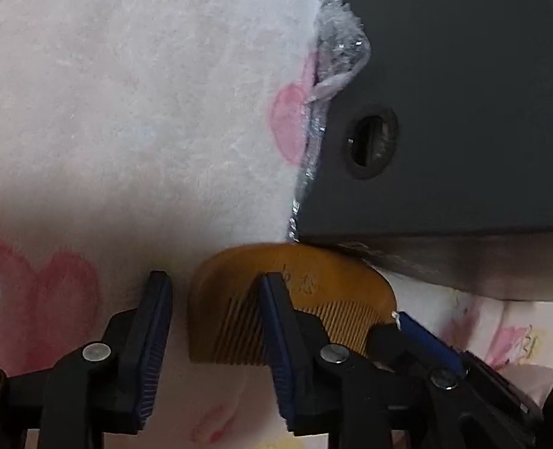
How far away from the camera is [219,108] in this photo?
0.12m

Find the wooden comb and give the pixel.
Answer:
(293, 296)

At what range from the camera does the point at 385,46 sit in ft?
0.41

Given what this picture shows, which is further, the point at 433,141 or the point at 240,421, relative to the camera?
the point at 240,421

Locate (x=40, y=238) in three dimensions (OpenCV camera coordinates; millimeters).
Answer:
(-66, 5, 90)

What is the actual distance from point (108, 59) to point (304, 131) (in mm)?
78

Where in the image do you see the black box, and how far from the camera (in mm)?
(457,67), 99 mm

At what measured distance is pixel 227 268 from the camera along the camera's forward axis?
12.0 centimetres

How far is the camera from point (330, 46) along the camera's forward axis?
144 mm

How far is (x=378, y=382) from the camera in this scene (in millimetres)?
75

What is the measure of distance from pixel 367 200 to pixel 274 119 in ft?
0.15

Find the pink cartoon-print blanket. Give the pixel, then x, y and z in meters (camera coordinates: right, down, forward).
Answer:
(33,49), at (-0.068, -0.050, 0.081)

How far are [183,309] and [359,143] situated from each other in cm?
8.4

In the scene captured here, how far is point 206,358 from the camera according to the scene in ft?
0.40

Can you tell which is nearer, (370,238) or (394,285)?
(370,238)

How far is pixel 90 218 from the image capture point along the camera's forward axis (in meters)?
0.10

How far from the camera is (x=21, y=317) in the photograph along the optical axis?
0.09m

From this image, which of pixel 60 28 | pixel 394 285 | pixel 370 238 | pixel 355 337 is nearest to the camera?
pixel 60 28

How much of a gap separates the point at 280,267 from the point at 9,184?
90 millimetres

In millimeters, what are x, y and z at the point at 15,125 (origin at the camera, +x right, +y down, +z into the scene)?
(-71, -27, 81)
